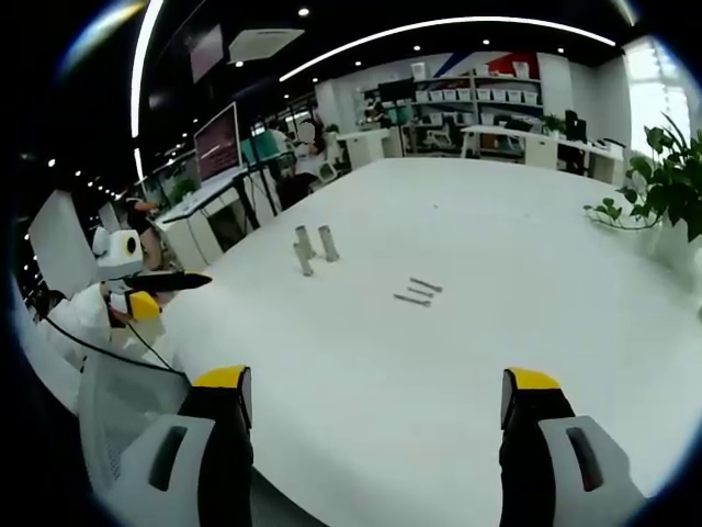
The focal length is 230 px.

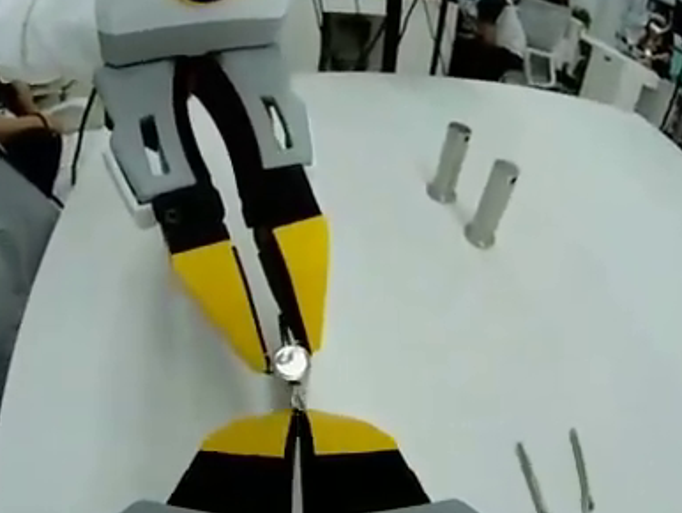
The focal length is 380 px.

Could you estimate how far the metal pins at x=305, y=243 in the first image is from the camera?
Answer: Roughly 43.0cm
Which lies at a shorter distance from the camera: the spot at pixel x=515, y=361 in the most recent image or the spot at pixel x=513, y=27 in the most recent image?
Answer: The spot at pixel x=515, y=361 in the most recent image
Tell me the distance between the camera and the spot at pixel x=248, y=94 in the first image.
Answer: Roughly 135.6cm
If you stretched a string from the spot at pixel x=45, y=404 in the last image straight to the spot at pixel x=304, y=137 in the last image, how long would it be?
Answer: Roughly 19.2cm
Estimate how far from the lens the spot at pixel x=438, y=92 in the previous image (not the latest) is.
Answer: Roughly 385.5cm
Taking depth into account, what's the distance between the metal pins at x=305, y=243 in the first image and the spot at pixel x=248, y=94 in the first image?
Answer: Roughly 188.4cm
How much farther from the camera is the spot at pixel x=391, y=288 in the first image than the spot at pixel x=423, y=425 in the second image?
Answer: 16.1cm
